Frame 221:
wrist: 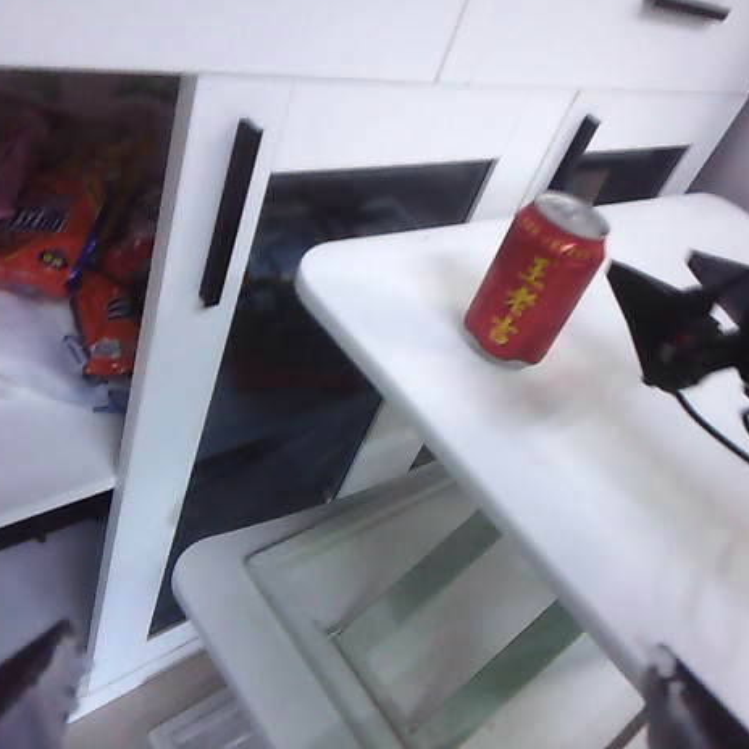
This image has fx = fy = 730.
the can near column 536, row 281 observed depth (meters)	0.47
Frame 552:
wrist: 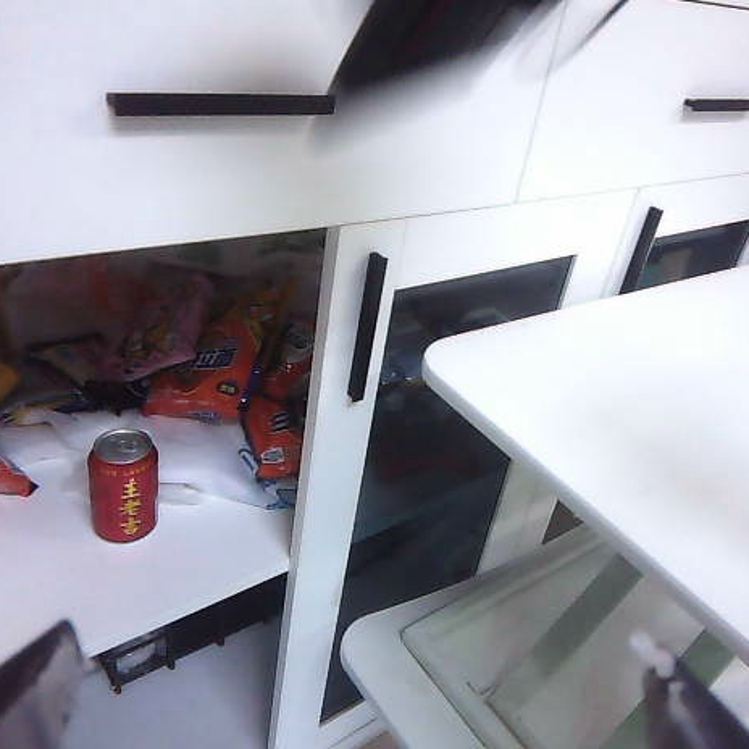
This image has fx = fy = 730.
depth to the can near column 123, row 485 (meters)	0.74
